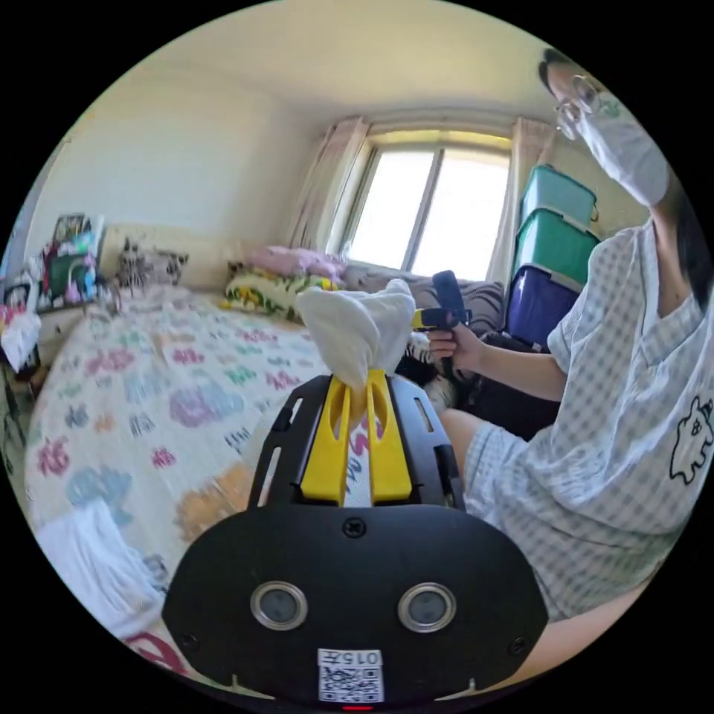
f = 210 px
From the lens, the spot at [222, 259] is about 1480 mm away.
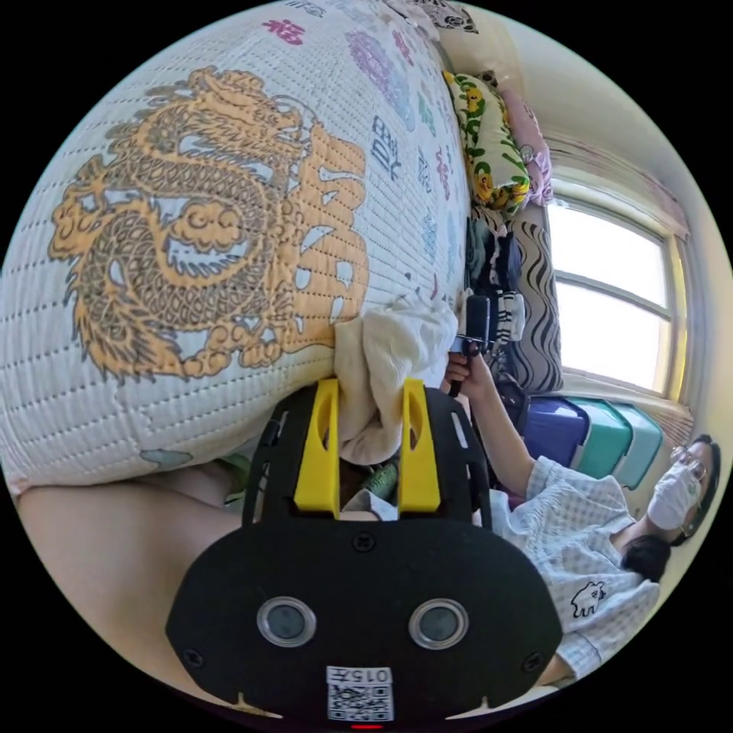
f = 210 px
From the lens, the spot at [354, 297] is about 138 mm away.
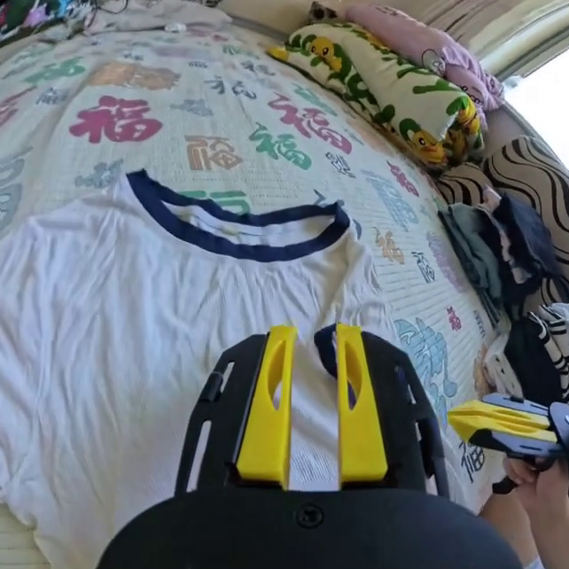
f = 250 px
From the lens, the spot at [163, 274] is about 176 mm away.
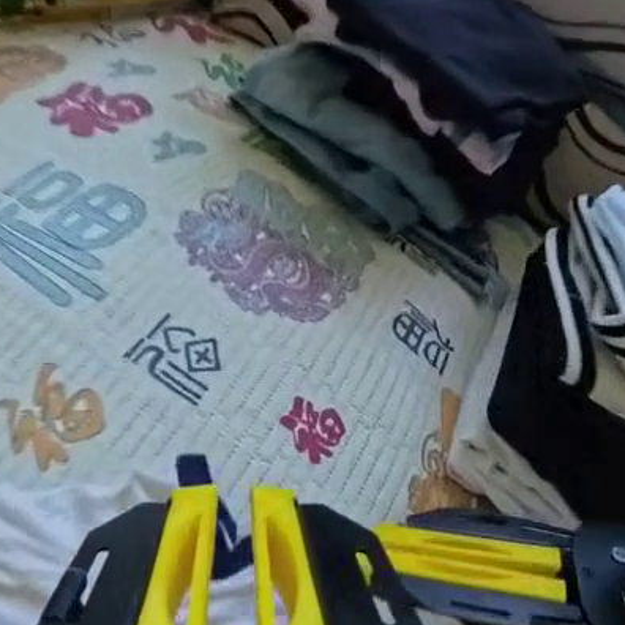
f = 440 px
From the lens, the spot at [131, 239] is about 328 mm away.
